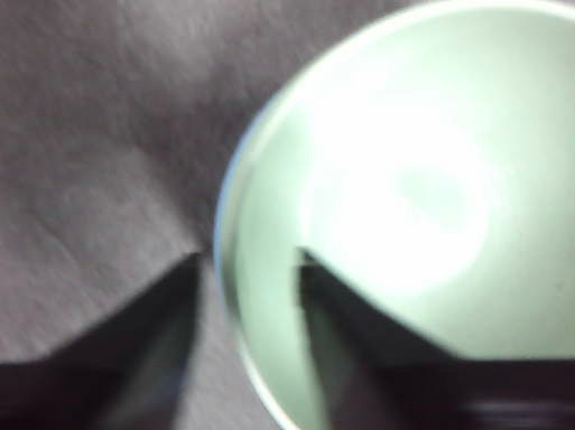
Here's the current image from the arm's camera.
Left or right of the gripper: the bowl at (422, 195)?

Right

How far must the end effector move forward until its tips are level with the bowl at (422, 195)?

8 centimetres

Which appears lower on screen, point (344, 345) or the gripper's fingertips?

Point (344, 345)

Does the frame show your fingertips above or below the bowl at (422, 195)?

Below

